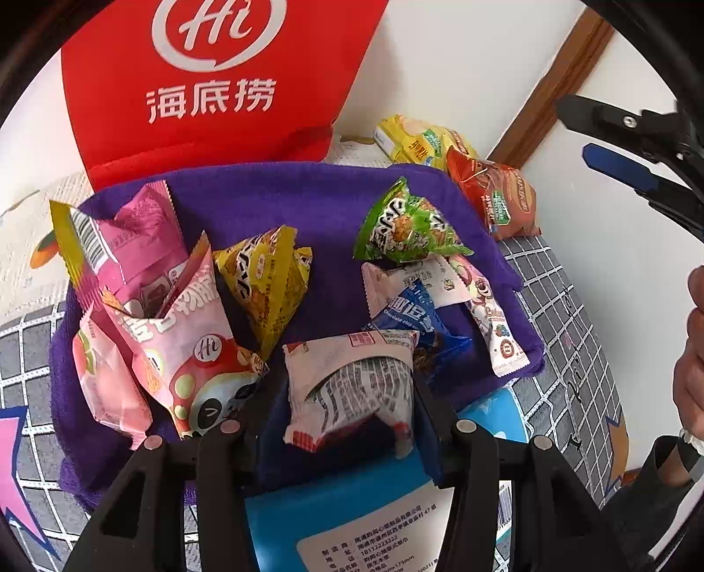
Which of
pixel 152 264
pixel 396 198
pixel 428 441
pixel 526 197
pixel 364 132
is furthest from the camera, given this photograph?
pixel 364 132

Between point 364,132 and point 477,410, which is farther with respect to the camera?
point 364,132

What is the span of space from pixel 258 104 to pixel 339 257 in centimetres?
13.7

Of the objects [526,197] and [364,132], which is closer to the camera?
[526,197]

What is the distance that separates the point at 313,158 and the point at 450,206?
143mm

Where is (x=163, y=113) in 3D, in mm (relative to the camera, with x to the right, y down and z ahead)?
(-131, -137, 121)

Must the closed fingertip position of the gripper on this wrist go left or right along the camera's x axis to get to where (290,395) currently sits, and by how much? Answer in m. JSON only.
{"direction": "left", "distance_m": 0.022}

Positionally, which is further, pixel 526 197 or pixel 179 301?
pixel 526 197

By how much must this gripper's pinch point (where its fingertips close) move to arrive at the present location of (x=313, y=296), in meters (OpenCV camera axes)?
(-0.023, -0.041, 0.052)

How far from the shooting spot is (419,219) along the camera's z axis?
0.545 feet

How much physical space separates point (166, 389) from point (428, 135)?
349mm

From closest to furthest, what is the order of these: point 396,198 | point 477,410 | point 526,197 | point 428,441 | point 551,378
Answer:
1. point 428,441
2. point 477,410
3. point 396,198
4. point 551,378
5. point 526,197

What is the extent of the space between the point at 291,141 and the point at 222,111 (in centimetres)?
6.8

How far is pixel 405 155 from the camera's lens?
0.287 meters

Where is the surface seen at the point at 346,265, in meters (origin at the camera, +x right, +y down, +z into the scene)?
(-0.001, -0.030, 0.202)

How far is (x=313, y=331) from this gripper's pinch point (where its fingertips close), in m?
0.049

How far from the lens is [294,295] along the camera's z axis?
0.469 ft

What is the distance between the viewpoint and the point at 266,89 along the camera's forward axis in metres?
0.141

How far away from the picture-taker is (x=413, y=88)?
0.951ft

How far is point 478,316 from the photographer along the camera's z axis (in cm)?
18.7

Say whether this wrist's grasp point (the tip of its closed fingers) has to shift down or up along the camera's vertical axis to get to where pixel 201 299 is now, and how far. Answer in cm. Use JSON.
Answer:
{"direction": "up", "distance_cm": 3.7}

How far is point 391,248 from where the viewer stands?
181 mm

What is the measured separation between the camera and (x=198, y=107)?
13.2 cm

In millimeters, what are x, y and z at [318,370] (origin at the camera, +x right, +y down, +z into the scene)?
(-11, 25, 104)

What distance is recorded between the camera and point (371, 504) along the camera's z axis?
0.278ft

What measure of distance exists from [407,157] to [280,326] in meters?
0.263

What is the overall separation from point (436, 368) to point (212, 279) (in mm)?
145
